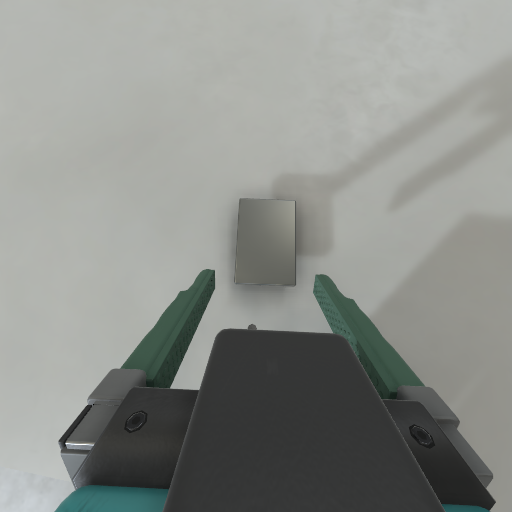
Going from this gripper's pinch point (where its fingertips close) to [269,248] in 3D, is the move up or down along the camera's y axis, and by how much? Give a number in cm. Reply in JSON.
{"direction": "up", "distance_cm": 2.8}

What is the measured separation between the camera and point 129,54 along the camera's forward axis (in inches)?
11.01

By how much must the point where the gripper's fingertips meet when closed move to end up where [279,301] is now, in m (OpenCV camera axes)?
(0.017, 0.027, 0.044)

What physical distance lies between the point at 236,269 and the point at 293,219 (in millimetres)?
77

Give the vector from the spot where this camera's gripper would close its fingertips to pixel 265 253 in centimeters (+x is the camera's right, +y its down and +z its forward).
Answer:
(0.2, -2.3, 3.2)

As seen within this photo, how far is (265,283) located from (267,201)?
0.085m

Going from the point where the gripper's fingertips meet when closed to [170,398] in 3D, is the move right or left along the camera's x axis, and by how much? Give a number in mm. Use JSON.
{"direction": "left", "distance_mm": 30}

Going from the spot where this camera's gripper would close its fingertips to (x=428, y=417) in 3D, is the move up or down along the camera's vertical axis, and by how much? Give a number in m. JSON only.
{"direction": "down", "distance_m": 0.020}

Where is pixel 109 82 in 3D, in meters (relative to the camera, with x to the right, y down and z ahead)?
(-0.194, -0.230, 0.270)

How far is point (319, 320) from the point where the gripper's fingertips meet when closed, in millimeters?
84

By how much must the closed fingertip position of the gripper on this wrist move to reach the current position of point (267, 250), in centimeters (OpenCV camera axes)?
(0.4, -2.6, 3.3)

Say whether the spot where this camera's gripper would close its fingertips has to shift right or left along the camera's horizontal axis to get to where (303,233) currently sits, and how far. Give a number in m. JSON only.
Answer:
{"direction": "right", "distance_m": 0.046}

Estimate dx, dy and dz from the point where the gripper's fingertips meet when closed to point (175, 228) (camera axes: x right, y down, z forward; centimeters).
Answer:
(-9.7, -5.2, 6.0)

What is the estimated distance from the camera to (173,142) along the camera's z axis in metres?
0.251

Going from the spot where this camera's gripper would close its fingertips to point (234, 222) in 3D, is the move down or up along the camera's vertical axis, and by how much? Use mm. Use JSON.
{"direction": "up", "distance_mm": 59}

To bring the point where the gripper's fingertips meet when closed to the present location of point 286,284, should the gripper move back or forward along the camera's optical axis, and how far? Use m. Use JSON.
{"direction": "forward", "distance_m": 0.026}

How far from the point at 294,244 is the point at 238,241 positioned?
5.6 centimetres

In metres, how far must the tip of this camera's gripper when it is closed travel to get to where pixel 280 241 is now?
0.052

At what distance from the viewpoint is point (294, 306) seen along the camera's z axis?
0.691 feet

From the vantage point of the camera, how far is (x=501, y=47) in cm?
28.5
